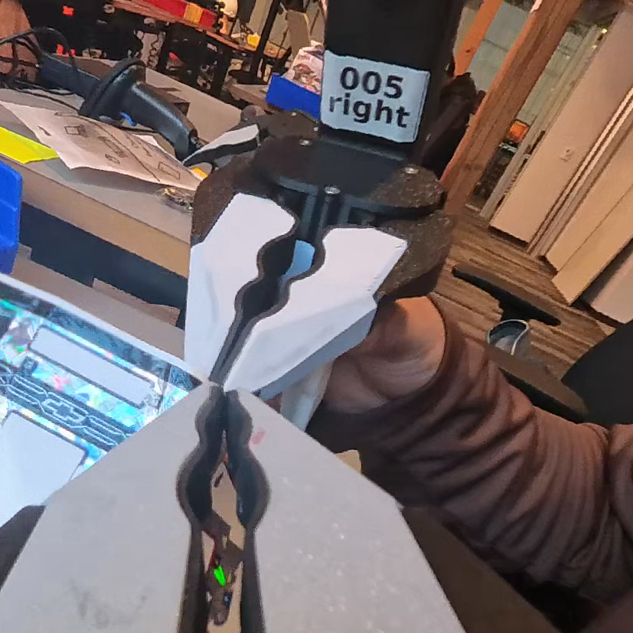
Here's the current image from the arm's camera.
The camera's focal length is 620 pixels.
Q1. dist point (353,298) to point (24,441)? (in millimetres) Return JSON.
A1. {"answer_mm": 101}

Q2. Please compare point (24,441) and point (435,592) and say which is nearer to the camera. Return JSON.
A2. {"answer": "point (435,592)"}

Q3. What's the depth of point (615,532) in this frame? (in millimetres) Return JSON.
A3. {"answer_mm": 394}

